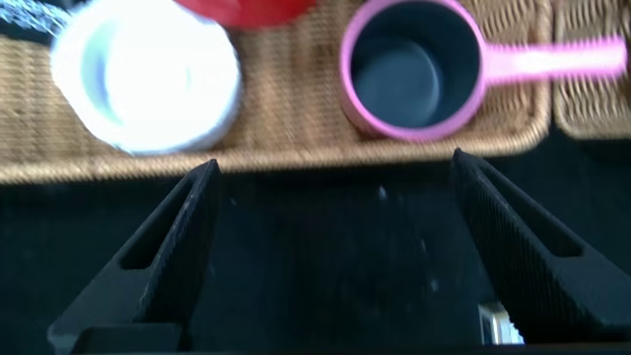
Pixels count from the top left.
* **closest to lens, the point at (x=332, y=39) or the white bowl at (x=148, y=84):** the white bowl at (x=148, y=84)
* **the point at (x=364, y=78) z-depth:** 9.3 in
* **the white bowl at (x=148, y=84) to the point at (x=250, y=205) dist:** 4.2 in
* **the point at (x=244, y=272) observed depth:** 9.5 in
